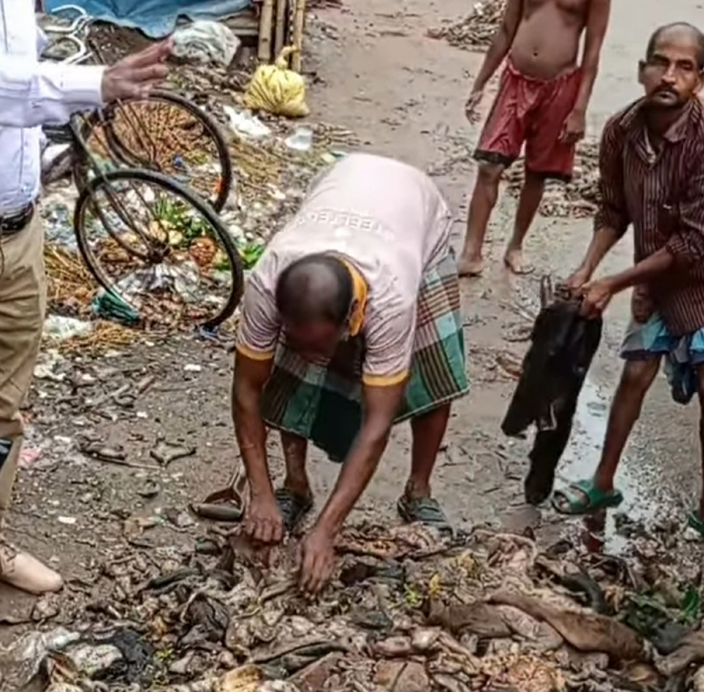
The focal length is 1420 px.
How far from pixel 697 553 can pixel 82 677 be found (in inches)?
95.4

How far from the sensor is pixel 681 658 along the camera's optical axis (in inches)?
157

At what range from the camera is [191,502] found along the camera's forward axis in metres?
5.36

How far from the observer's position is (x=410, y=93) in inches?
426

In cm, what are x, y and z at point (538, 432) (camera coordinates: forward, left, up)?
(536, -70, -33)

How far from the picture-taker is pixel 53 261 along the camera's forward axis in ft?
22.8

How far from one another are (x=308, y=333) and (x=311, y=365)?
0.75 m

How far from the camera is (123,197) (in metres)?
6.70

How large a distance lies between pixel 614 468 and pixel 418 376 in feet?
3.76

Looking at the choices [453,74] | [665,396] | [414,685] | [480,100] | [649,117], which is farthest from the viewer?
[453,74]

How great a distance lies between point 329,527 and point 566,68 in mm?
3780

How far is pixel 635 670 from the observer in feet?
13.2

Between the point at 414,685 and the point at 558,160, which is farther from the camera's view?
the point at 558,160

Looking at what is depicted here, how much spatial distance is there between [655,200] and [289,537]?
1687 millimetres

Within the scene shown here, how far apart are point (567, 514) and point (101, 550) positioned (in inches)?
70.2

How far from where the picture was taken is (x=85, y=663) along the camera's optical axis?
4.13 m

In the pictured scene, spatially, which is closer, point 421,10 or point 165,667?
point 165,667

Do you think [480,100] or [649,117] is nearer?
[649,117]

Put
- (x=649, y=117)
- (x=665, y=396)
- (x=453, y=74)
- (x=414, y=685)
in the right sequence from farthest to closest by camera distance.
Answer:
1. (x=453, y=74)
2. (x=665, y=396)
3. (x=649, y=117)
4. (x=414, y=685)

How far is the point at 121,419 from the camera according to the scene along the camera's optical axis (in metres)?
5.91

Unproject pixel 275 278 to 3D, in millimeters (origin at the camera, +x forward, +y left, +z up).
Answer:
(3934, 211, 188)

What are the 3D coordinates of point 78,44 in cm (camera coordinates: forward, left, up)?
(679, 131, 144)

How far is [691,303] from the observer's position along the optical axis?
4.90 m
